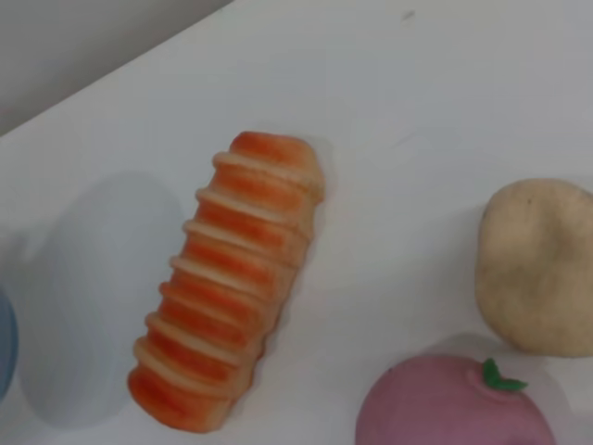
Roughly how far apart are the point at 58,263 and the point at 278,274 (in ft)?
0.670

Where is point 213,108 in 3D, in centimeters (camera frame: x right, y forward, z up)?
(-6.0, 37.6, 7.7)

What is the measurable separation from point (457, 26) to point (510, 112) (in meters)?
0.063

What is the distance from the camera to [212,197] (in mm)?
294

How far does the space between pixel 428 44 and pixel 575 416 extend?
0.207 meters

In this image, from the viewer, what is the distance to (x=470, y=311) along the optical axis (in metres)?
0.276

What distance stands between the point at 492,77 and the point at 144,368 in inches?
9.18

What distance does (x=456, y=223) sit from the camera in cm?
28.9

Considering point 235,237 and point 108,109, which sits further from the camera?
point 108,109

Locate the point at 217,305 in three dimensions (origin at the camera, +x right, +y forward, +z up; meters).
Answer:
(-0.042, 0.276, -0.040)

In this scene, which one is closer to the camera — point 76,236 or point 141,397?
point 141,397

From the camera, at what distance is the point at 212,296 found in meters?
0.278

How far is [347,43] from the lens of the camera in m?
0.348

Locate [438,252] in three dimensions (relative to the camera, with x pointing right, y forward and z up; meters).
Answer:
(0.070, 0.290, -0.015)

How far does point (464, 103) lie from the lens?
30.3cm

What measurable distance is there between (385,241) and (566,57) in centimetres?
12.9

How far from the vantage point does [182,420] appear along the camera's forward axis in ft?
0.872

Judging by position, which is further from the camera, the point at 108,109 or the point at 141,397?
the point at 108,109

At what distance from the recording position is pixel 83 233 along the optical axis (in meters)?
0.406

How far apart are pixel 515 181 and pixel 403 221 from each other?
0.061 meters

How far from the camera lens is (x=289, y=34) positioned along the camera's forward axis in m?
0.370
